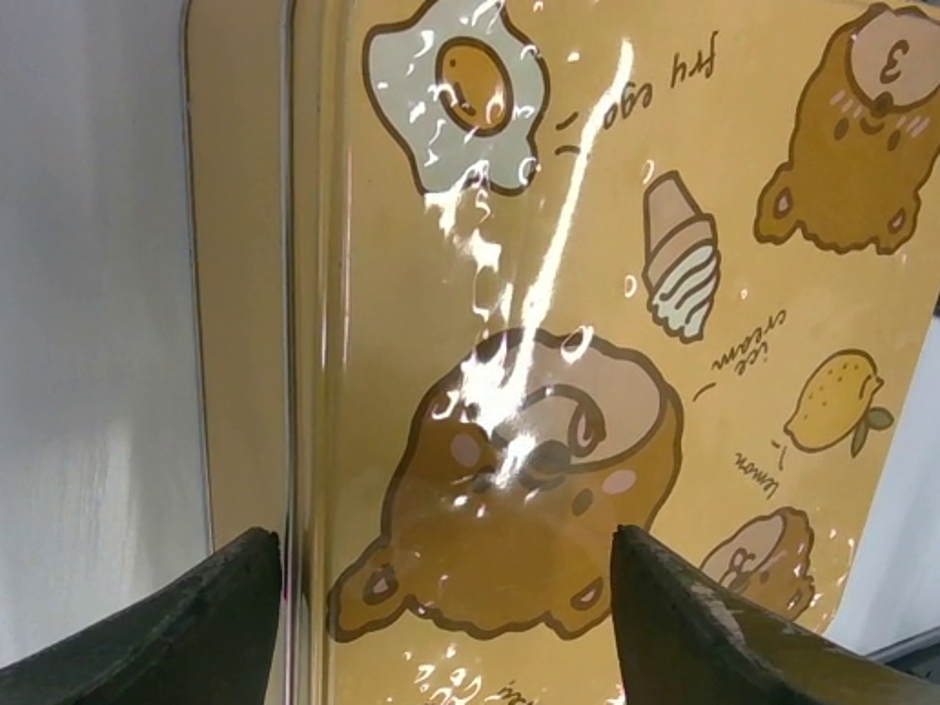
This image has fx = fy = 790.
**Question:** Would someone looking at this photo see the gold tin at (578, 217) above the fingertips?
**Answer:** Yes.

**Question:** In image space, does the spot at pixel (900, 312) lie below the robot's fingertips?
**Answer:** No.

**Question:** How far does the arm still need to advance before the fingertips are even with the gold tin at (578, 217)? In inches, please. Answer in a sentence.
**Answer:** The approach-axis offset between the TCP and the gold tin at (578, 217) is 1.5in.

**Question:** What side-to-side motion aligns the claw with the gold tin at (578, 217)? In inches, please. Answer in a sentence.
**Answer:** The lateral offset of the gold tin at (578, 217) from the gripper fingertips is 1.0in to the right.

